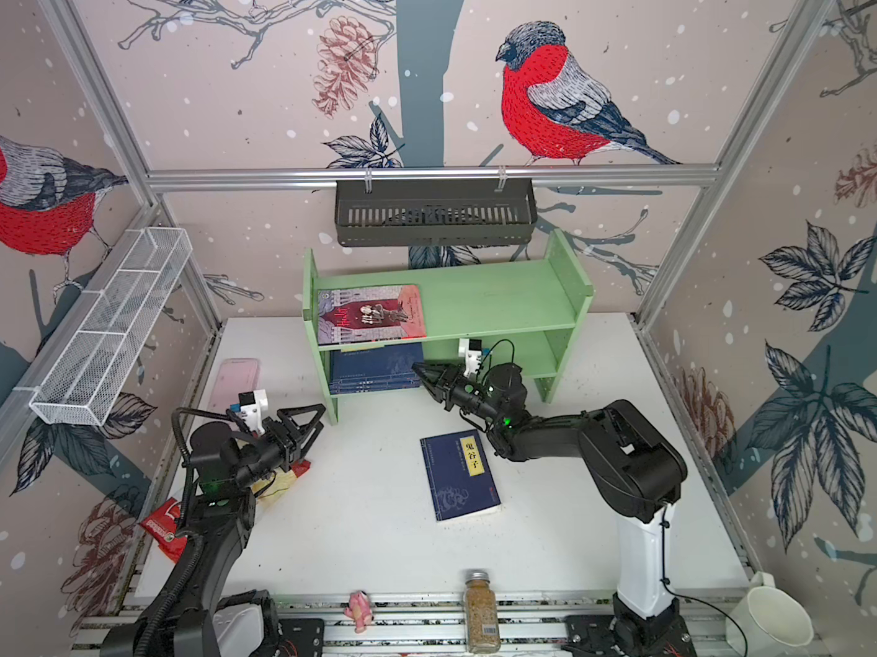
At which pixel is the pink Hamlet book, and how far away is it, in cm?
(345, 314), 84.7 cm
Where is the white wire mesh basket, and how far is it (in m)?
(79, 388), 0.705 m
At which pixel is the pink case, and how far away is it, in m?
(234, 376), 1.076 m
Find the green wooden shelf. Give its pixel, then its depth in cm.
(516, 313), 87.1 cm
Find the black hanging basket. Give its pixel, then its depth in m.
(441, 212), 1.071 m
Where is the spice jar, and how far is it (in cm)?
(481, 618), 72.4 cm
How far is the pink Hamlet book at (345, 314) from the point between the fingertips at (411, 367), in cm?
16.9
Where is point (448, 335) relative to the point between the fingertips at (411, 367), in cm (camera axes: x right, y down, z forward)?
6.7, -6.1, -7.9
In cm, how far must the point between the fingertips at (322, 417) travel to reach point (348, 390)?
12.8
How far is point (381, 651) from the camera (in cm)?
74.1
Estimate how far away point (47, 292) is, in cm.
72.6
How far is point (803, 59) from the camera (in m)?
0.764
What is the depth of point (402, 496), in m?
0.904
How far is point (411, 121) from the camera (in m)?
0.896
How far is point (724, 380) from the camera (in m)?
0.997
